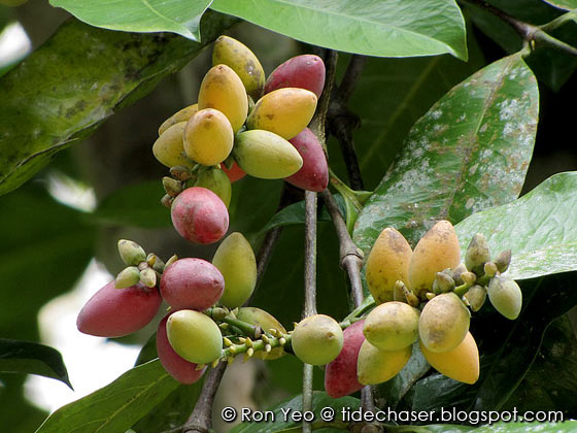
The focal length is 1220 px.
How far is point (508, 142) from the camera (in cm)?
50.2
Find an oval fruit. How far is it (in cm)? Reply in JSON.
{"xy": [387, 264], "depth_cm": 39.7}
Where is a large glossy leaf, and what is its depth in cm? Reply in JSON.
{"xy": [460, 155], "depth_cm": 50.8}
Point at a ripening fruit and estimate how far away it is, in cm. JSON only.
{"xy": [119, 310], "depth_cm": 40.2}
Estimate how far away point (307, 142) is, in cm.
44.1
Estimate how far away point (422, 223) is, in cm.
48.9
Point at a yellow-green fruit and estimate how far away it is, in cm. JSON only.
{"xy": [433, 257], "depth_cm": 38.1}
